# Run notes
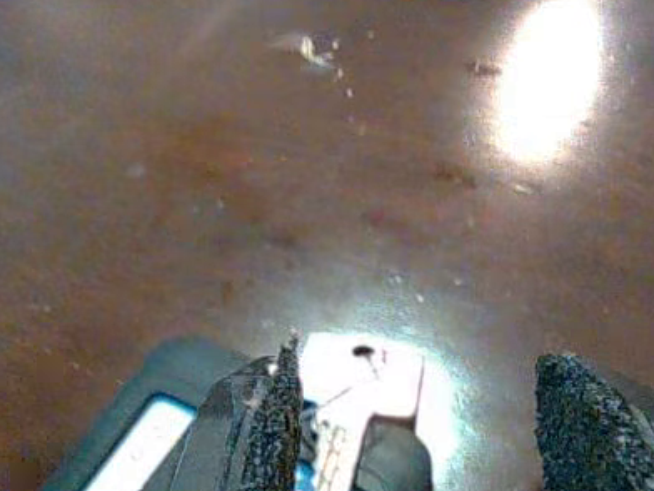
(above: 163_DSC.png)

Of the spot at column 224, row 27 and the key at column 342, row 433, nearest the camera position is the key at column 342, row 433.
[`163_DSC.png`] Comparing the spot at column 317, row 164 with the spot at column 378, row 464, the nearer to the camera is the spot at column 378, row 464.
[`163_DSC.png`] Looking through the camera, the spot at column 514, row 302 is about 145 mm away.
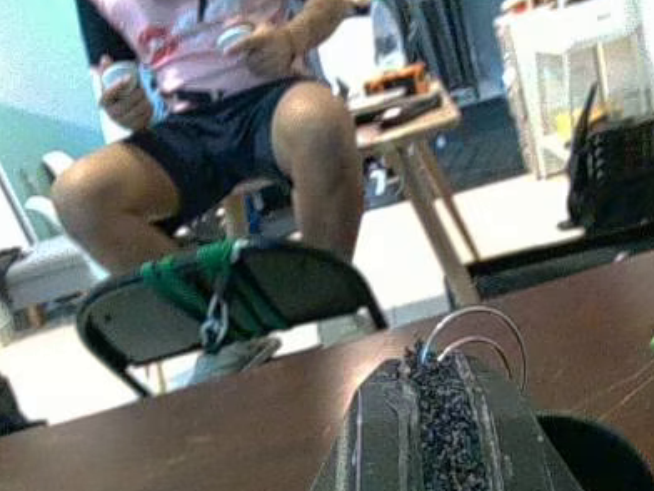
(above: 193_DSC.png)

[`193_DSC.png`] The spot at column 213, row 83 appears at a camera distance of 1154 mm.
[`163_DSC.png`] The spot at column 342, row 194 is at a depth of 172 mm.
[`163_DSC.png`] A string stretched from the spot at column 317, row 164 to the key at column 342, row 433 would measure 82 mm.
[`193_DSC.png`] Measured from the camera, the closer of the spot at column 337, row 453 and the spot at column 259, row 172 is the spot at column 337, row 453.
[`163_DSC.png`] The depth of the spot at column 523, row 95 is 189 mm.
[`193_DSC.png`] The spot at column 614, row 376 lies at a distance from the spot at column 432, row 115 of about 913 mm.
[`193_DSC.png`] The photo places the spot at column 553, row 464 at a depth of 74 mm.
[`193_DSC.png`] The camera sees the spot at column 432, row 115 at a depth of 1211 mm.
